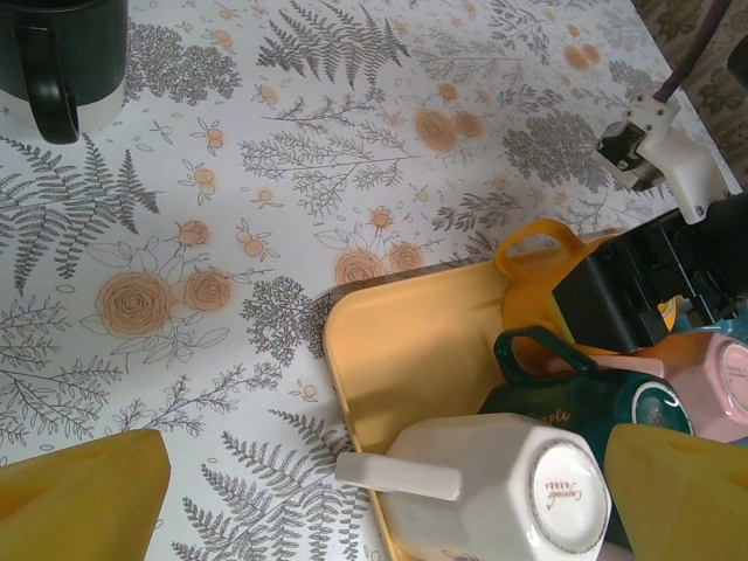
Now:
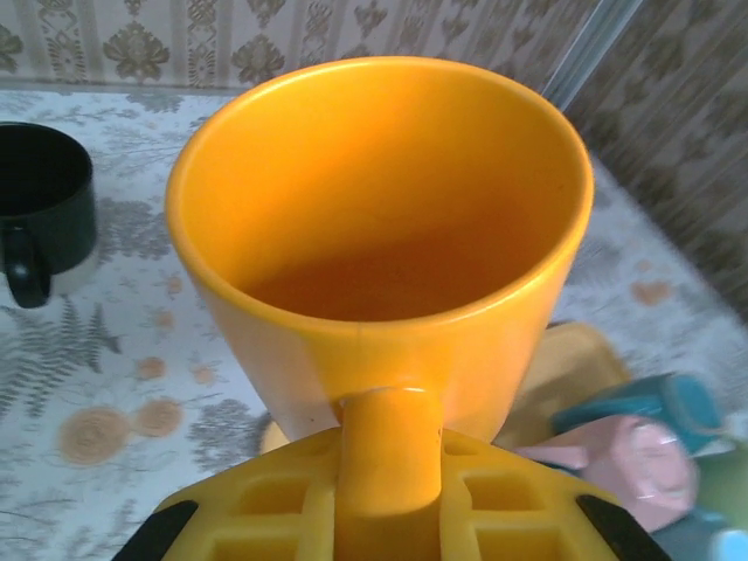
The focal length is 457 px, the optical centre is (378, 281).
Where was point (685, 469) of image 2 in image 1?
out of view
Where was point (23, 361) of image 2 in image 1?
[46, 211]
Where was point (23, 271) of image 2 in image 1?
[55, 91]
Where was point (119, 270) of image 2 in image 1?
[149, 112]
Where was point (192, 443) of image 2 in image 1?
[245, 320]
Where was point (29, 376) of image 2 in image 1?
[56, 229]
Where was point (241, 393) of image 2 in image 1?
[295, 270]
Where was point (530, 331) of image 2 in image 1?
moved
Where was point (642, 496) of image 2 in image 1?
[725, 412]
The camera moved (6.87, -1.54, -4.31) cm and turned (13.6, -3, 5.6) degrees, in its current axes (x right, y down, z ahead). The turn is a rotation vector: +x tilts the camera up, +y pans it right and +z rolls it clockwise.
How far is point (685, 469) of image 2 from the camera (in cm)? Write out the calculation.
In image 1: out of view, so can't triangulate
Depth ≈ 30.0 cm
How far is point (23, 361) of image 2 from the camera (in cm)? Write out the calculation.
In image 1: (46, 211)
Lens distortion: small
With the camera's turn undone = (46, 211) rotated by (-13.6, 3, -5.6) degrees = (81, 351)
Disparity in x = 81 − 23 = 58 px
Pixels from centre = 81 − 378 = -297 px
Depth = (focal length × move right − pixels from centre × move ahead) / disparity = (457 × 6.87 − (-297) × (-4.31)) / 58 = (3139.59 − 1280.07) / 58 = 1859.52 / 58 = 32.1 cm
